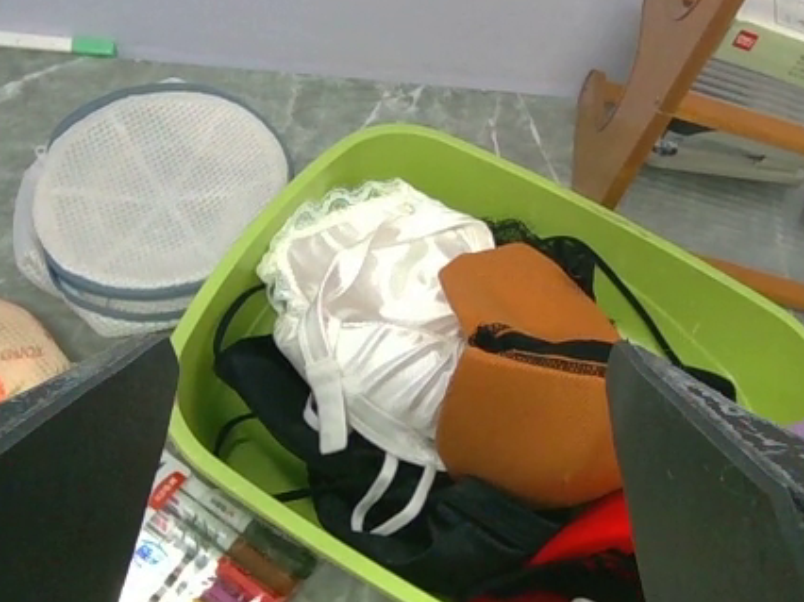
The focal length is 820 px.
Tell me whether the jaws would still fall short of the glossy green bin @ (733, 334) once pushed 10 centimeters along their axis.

yes

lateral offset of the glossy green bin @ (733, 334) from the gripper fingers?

right: 20.8 centimeters

